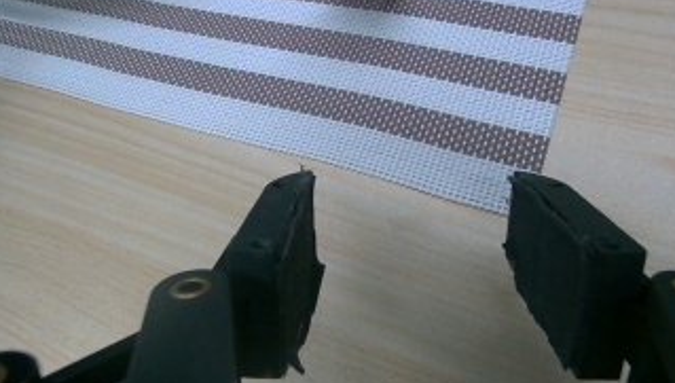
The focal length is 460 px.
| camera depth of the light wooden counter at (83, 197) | 15.8 cm |
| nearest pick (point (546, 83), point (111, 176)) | point (546, 83) |
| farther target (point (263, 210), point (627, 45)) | point (627, 45) |
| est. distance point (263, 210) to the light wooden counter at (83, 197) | 10.5 cm |
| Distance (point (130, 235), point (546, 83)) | 13.6 cm |
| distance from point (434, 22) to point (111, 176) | 12.0 cm |
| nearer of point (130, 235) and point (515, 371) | point (515, 371) |
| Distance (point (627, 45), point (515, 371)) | 10.1 cm |
